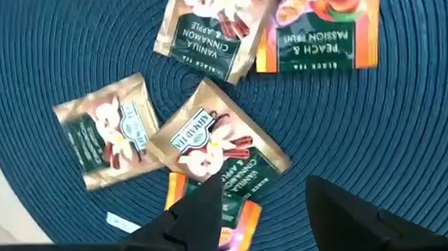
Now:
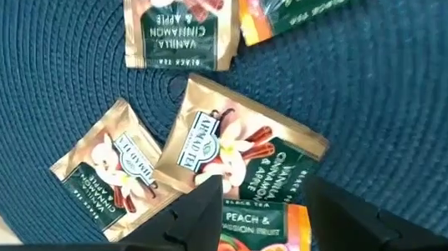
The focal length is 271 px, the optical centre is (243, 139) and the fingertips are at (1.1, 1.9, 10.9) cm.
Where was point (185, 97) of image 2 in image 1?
[194, 92]
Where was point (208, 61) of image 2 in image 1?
[222, 72]
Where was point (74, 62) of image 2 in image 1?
[107, 28]
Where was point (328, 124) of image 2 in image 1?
[296, 150]
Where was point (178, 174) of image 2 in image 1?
[167, 150]
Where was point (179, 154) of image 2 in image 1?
[173, 135]
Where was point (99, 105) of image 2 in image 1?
[116, 71]
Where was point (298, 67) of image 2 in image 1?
[288, 101]
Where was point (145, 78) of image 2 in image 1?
[165, 64]
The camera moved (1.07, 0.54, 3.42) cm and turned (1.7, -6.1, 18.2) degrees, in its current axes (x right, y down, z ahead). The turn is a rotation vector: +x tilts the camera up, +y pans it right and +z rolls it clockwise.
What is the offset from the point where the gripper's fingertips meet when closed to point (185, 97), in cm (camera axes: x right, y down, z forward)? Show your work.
In image 1: (194, 92)
Lens distortion: small
Corrected for the turn = (194, 92) rotated by (-1.7, 6.1, -18.2) degrees = (212, 114)
Disparity in x = 212 − 185 = 27 px
Pixels from centre = 212 − 243 = -31 px
Depth = (focal length × move right − pixels from centre × move ahead) / disparity = (271 × 1.07 − (-31) × 3.42) / 27 = (289.97 − (-106.02)) / 27 = 395.99 / 27 = 14.7 cm
Right of the camera = (x − centre x) × depth / focal length = (185 − 243) × 14.7 / 271 = -3.1 cm
Down from the camera = (y − centre y) × depth / focal length = (97 − 139) × 14.7 / 271 = -2.3 cm
Offset = (right, down, depth) − fingertips = (-3.1, -2.3, 14.7) − (1.1, 1.9, 10.9) = (-4.2, -4.2, 3.8) cm
Would closing now pinch that exact spot? no
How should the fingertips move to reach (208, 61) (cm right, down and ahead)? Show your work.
In image 1: (222, 72)
Lens distortion: small
Corrected for the turn = (222, 72) rotated by (-1.7, 6.1, -18.2) degrees = (232, 86)
Disparity in y = 86 − 61 = 25 px
Pixels from centre = 86 − 139 = -53 px
Depth = (focal length × move down − pixels from centre × move ahead) / disparity = (271 × 0.54 − (-53) × 3.42) / 25 = (146.34 − (-181.26)) / 25 = 327.6 / 25 = 13.1 cm
Right of the camera = (x − centre x) × depth / focal length = (208 − 243) × 13.1 / 271 = -1.7 cm
Down from the camera = (y − centre y) × depth / focal length = (61 − 139) × 13.1 / 271 = -3.8 cm
Offset = (right, down, depth) − fingertips = (-1.7, -3.8, 13.1) − (1.1, 1.9, 10.9) = (-2.8, -5.7, 2.2) cm
Would closing now pinch that exact spot? no
